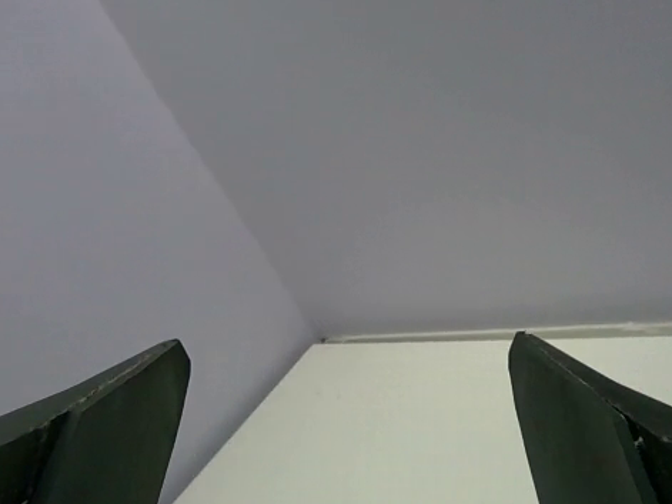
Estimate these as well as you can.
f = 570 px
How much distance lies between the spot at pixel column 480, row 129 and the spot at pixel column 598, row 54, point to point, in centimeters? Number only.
16.0
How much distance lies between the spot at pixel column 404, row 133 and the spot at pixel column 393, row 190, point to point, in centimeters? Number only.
9.7
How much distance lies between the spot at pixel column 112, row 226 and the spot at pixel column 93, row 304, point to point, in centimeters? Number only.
12.5
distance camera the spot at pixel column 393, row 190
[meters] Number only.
0.818
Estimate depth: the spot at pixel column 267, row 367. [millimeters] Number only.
1066
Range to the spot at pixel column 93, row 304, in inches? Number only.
34.2
